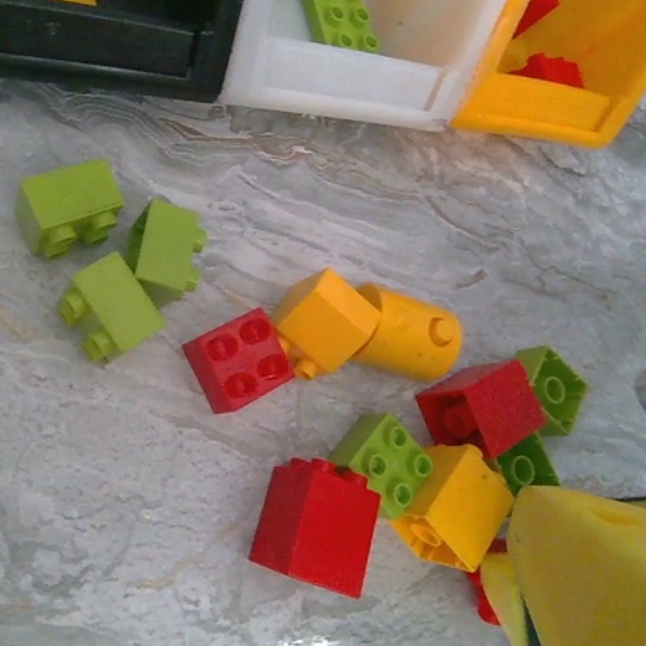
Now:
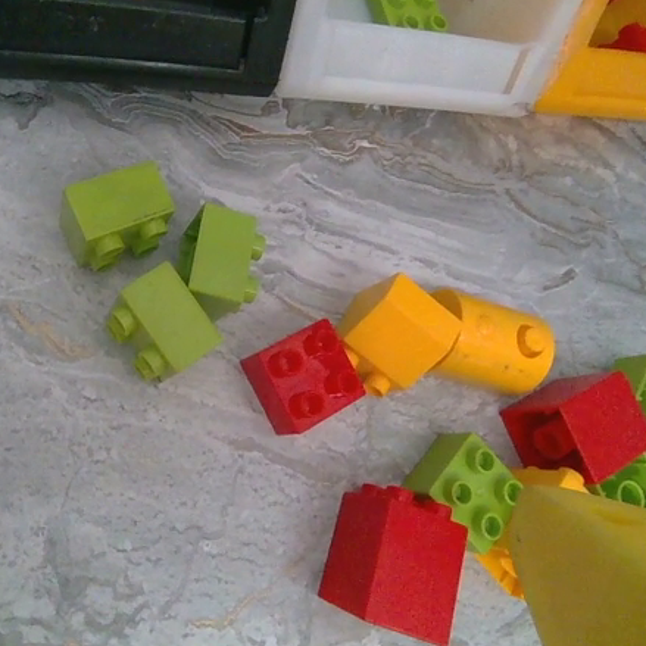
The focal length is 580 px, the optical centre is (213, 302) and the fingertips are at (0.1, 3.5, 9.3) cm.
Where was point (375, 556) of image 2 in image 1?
[298, 522]
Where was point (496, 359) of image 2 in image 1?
[410, 348]
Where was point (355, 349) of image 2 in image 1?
[286, 336]
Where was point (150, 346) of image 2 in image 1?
[99, 329]
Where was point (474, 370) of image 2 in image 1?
[392, 357]
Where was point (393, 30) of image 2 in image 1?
[327, 48]
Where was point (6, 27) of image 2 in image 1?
out of view
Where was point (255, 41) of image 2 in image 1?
[201, 52]
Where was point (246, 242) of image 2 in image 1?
[189, 236]
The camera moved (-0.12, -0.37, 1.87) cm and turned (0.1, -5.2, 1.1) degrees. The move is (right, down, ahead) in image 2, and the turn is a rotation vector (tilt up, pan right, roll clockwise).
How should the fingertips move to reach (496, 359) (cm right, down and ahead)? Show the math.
Same point in image 1: (410, 348)
Lens distortion: small, but the point shifts too little to triangulate reliably
Estimated depth ~ 21.9 cm
Right of the camera = (x - centre x) * depth / focal length = (496 - 213) * 21.9 / 580 = 10.7 cm
Down from the camera = (y - centre y) * depth / focal length = (359 - 302) * 21.9 / 580 = 2.2 cm
Offset = (right, down, depth) - fingertips = (10.7, 2.2, 21.9) - (0.1, 3.5, 9.3) = (10.6, -1.3, 12.6) cm
Is that point where the fingertips would close? no
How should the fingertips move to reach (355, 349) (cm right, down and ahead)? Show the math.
Same point in image 1: (286, 336)
Lens distortion: small
With the camera's turn undone = (286, 336) rotated by (-0.1, 5.2, -1.1) degrees = (341, 336)
Parallax in x = 341 - 355 = -14 px
Pixels from centre = 341 - 213 = 128 px
Depth = (focal length * move right - pixels from centre * move ahead) / parallax = (580 * (-0.12) - 128 * 1.87) / (-14) = (-69.6 - 239.36) / (-14) = -308.96 / (-14) = 22.1 cm
Right of the camera = (x - centre x) * depth / focal length = (355 - 213) * 22.1 / 580 = 5.4 cm
Down from the camera = (y - centre y) * depth / focal length = (349 - 302) * 22.1 / 580 = 1.8 cm
Offset = (right, down, depth) - fingertips = (5.4, 1.8, 22.1) - (0.1, 3.5, 9.3) = (5.3, -1.7, 12.8) cm
Is that point where the fingertips would close? no
